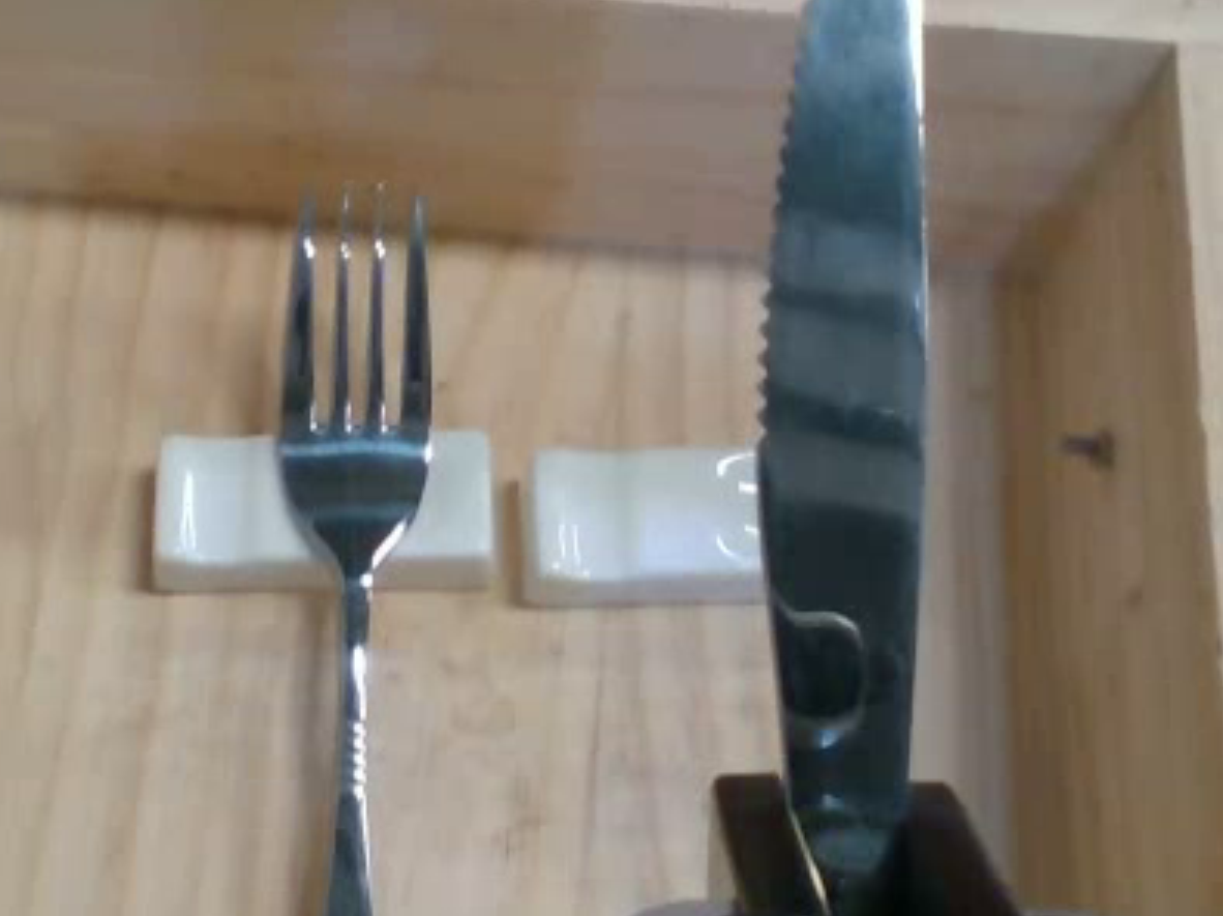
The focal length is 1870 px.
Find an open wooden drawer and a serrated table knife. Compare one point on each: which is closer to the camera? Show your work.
Open wooden drawer: at (433, 57), depth ≈ 40.6 cm
Serrated table knife: at (845, 364), depth ≈ 16.1 cm
Compare the depths: 16.1 < 40.6
Answer: serrated table knife
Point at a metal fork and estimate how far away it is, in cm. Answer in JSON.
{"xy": [358, 520], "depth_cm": 41.2}
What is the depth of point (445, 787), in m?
0.41
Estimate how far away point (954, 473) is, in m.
0.45
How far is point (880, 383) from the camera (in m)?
0.16
